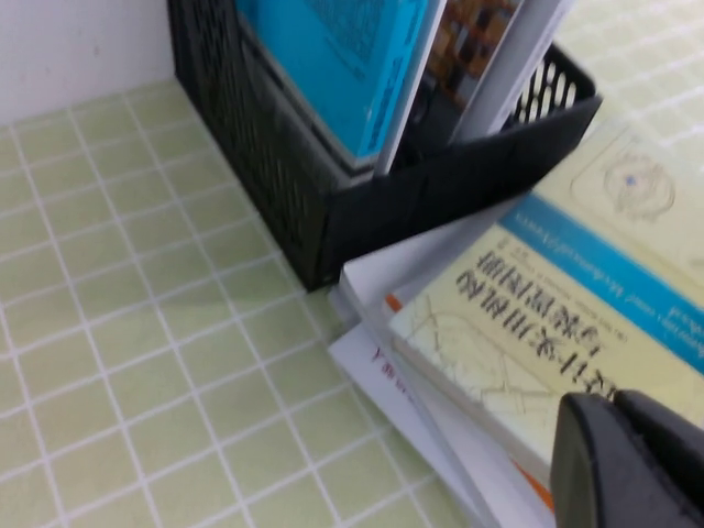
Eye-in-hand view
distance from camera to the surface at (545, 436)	15 inches.
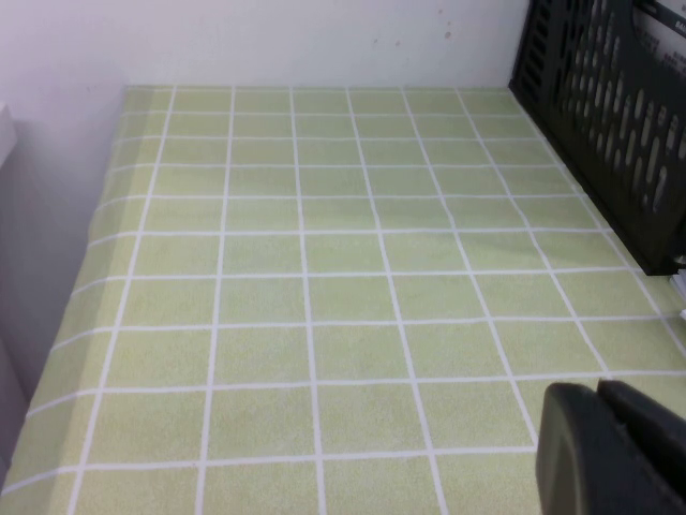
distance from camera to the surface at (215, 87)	22 inches.
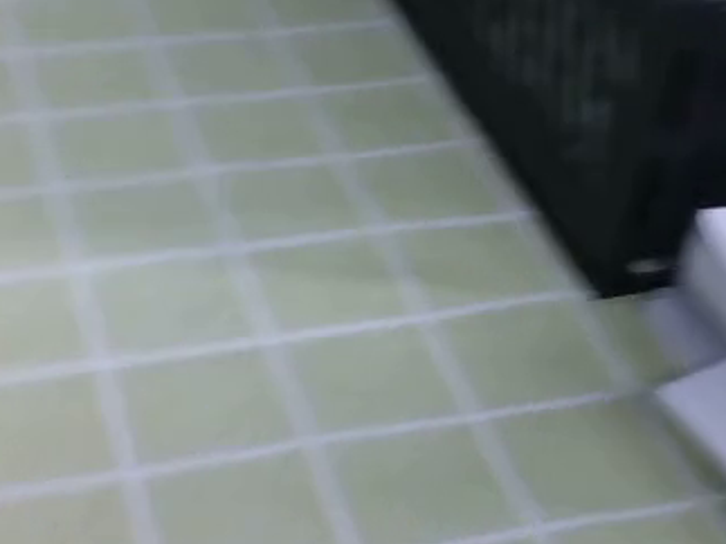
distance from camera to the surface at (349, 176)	19 inches.
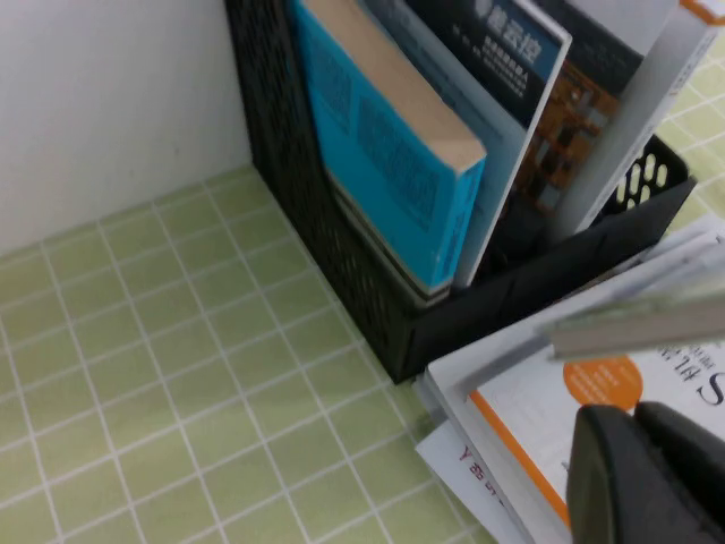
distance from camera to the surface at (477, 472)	19 inches.
